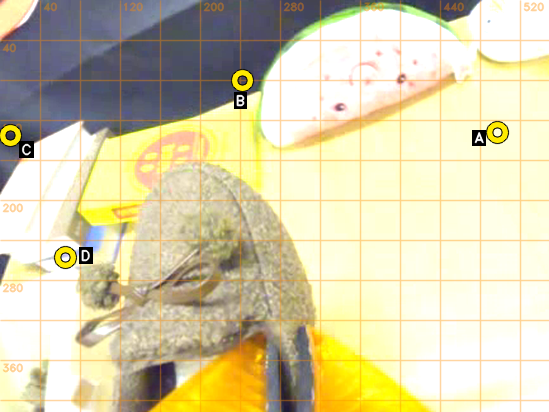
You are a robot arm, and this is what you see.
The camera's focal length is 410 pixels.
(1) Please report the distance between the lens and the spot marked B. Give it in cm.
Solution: ~80.3 cm
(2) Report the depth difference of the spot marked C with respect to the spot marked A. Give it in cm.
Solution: ~42.1 cm
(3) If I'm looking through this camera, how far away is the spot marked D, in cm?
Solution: ~56.7 cm
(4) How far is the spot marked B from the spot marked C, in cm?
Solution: ~60.7 cm
